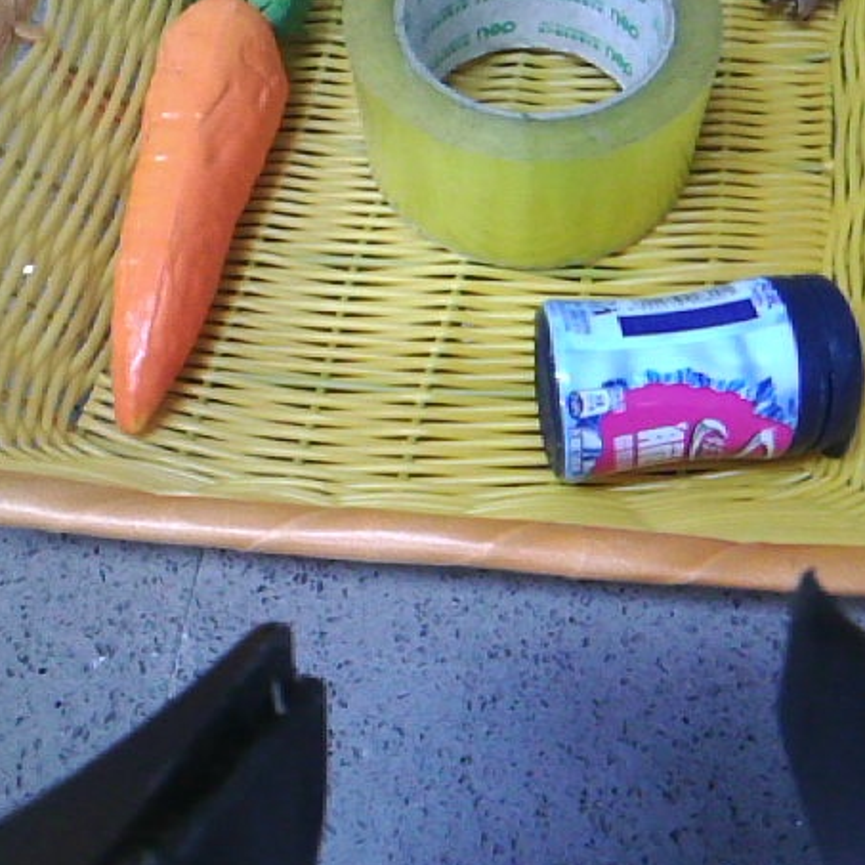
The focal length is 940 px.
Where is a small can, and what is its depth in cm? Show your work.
Location: (697, 379)
Edges: (690, 295), (709, 463)
Apparent size = √((709 − 690)² + (463 − 295)²) = 169 px
Real size ≈ 4.3 cm
Depth = focal length × real size ÷ apparent size = 940 × 4.3 ÷ 169 = 23.9 cm
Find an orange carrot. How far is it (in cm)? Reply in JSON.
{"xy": [193, 191], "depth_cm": 27.6}
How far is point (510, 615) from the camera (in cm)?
25.8
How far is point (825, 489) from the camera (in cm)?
24.9
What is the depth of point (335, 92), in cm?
33.0
